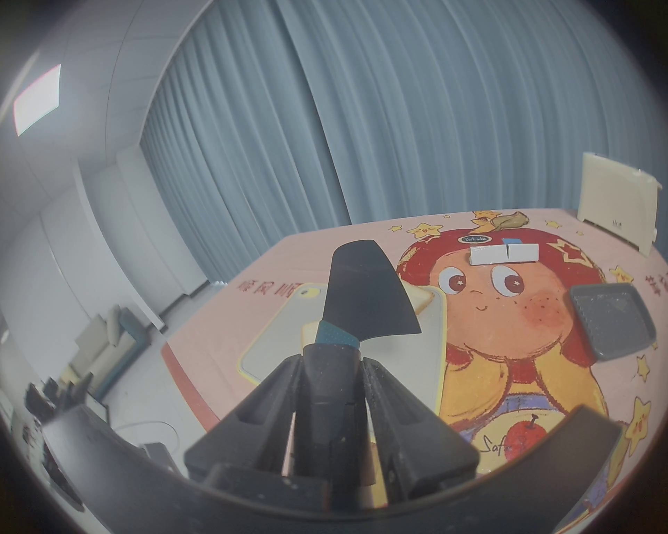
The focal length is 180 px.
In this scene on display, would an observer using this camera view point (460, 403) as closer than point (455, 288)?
Yes

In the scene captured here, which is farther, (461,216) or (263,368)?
(461,216)

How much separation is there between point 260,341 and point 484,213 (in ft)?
1.889

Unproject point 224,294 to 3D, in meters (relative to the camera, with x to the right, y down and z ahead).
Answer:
(-0.305, 0.078, 0.455)

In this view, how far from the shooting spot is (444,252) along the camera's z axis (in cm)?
30.0

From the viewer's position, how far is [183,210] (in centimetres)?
191.9

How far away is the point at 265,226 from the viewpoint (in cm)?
147.1

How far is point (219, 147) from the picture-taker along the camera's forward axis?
1.163 metres

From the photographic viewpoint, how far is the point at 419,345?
0.570 feet

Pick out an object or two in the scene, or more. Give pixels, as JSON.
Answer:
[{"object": "dark plate", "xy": [613, 319]}]

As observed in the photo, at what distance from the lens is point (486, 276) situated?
21.6 cm

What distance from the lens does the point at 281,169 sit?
1.102 metres

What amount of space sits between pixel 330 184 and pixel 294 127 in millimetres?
408

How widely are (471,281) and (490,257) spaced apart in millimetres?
60

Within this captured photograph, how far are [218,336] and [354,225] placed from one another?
0.478m

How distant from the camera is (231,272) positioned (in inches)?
86.64

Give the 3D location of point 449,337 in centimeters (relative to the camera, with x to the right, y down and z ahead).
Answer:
(12.6, 7.7, 17.0)

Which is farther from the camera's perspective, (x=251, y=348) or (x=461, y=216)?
(x=461, y=216)
